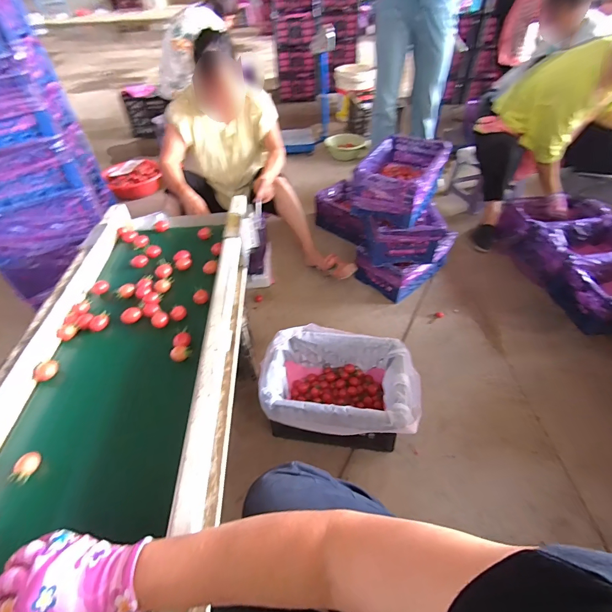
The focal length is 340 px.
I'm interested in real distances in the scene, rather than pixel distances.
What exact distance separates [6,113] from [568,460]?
6.002 feet

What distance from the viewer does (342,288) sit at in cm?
148.7

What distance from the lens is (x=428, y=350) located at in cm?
124.3

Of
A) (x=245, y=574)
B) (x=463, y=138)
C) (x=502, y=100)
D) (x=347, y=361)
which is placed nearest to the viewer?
(x=245, y=574)

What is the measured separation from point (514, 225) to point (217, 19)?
2133mm

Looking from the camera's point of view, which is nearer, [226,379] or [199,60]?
[226,379]

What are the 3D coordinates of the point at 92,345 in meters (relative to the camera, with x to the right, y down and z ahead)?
(-0.424, 0.078, 0.682)

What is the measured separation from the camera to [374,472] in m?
0.95

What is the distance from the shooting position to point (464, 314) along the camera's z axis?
1369 millimetres

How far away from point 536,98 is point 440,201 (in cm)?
87.0

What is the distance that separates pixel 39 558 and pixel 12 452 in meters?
0.26

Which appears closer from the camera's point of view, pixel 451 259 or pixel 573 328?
pixel 573 328

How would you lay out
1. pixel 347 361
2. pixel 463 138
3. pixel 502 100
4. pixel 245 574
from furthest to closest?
pixel 463 138
pixel 502 100
pixel 347 361
pixel 245 574

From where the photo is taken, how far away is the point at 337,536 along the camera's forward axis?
0.31 meters

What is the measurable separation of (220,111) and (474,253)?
1.36m

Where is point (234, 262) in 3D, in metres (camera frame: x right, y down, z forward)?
(-0.158, -0.096, 0.756)

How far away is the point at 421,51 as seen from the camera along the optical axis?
159.4 centimetres

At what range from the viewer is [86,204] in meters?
1.21

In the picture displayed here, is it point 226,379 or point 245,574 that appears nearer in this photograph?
point 245,574

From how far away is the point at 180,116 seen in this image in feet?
4.72

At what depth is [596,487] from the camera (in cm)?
93.1

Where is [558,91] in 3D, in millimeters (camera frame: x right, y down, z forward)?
(940, -800, 1282)

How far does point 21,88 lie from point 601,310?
188.7 centimetres
